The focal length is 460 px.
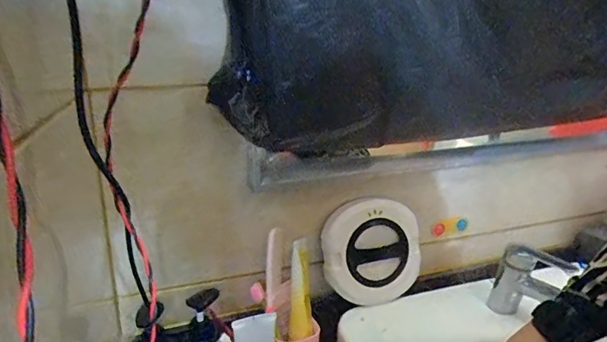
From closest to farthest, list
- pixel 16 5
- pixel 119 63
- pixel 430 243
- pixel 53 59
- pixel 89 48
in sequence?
1. pixel 16 5
2. pixel 53 59
3. pixel 89 48
4. pixel 119 63
5. pixel 430 243

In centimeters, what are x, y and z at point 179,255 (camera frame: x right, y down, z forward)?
(-18.5, 12.6, 68.2)

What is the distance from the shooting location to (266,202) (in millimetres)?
650

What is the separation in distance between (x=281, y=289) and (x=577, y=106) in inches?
24.35

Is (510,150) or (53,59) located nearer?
(53,59)

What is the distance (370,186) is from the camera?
0.732m

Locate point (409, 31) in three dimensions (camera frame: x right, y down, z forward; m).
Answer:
(0.166, -0.219, 0.715)

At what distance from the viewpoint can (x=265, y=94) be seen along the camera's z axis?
0.619 meters

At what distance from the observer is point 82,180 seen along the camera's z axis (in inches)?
23.52

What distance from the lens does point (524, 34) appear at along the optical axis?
0.775 m

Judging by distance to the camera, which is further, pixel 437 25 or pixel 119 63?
pixel 437 25

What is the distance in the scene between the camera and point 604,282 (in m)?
0.379

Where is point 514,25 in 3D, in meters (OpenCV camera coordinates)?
(0.355, -0.245, 0.764)

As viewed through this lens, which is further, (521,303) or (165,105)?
(521,303)

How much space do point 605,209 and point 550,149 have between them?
0.189 metres

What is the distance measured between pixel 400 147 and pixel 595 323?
1.341ft

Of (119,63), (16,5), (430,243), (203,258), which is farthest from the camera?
(430,243)

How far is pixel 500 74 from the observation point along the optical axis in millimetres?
780

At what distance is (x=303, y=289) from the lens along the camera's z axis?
26.92 inches

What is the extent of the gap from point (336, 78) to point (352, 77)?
29 millimetres

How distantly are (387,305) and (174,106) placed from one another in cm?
45.3

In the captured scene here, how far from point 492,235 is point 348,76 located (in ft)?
1.468

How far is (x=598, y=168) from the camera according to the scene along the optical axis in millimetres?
918
